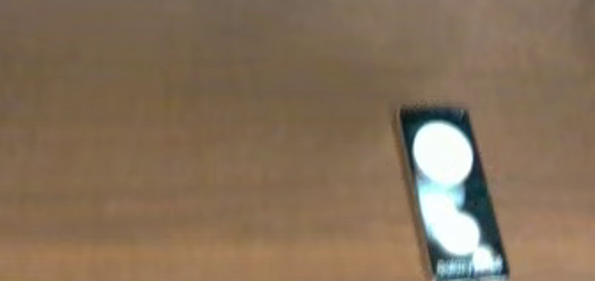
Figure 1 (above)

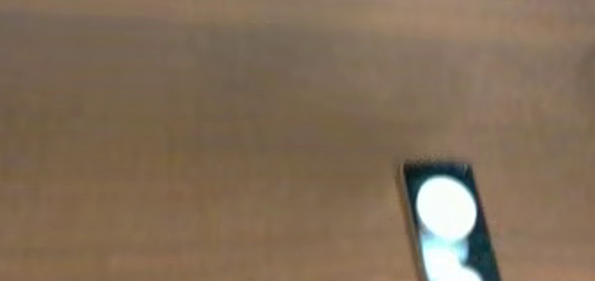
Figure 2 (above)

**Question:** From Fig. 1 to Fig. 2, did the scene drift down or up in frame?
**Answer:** Down.

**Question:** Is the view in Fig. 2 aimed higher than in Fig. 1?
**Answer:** Yes.

